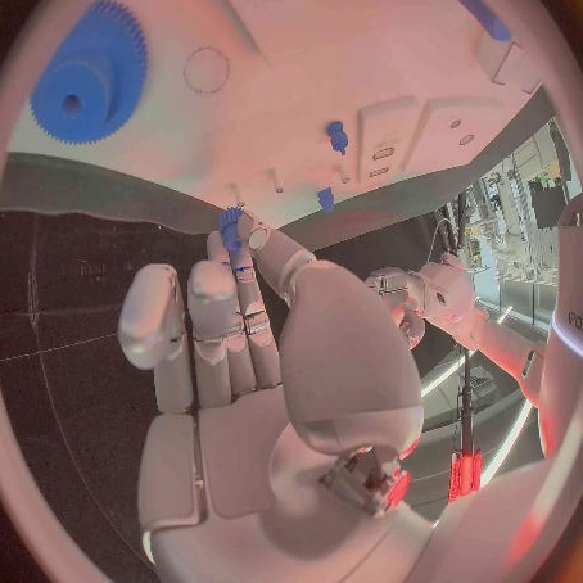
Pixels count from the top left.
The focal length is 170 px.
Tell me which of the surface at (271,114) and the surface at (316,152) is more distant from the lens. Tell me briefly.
the surface at (316,152)
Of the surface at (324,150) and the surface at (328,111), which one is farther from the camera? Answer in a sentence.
The farther one is the surface at (324,150).
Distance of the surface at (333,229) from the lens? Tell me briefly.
Roughly 447 mm.
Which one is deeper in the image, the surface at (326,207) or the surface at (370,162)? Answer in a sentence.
The surface at (326,207) is deeper.
